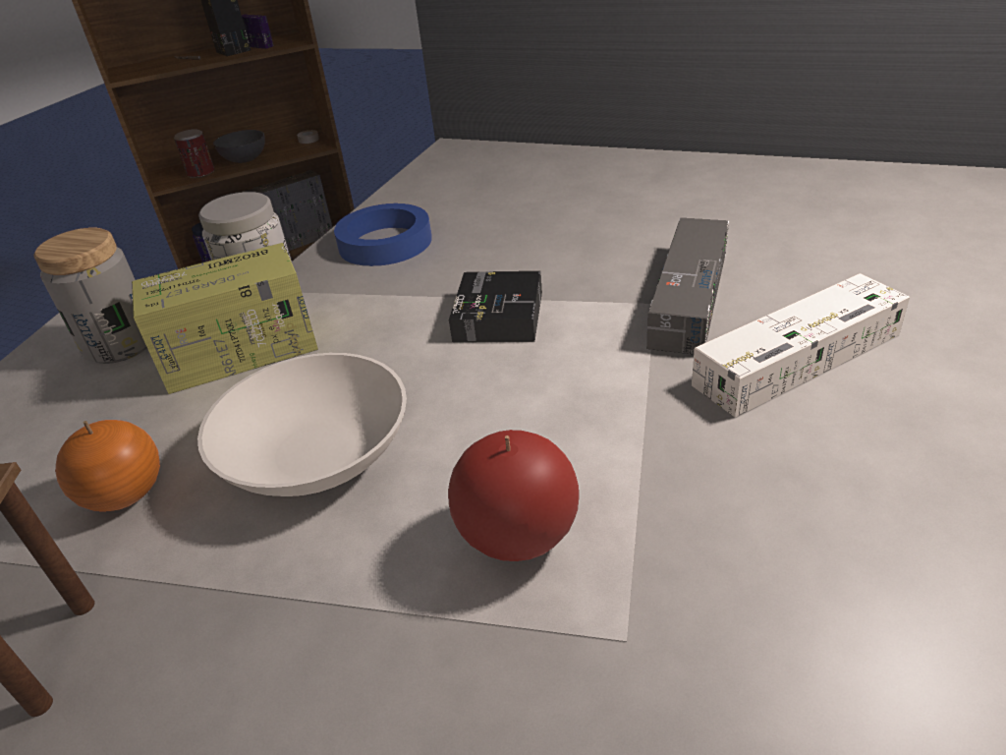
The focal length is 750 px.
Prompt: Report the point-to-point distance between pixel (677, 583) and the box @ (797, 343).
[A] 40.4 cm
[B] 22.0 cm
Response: B

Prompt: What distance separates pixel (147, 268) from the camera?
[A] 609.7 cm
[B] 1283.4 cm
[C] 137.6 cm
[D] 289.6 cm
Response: D

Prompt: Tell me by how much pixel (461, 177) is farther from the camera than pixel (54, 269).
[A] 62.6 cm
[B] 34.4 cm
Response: B

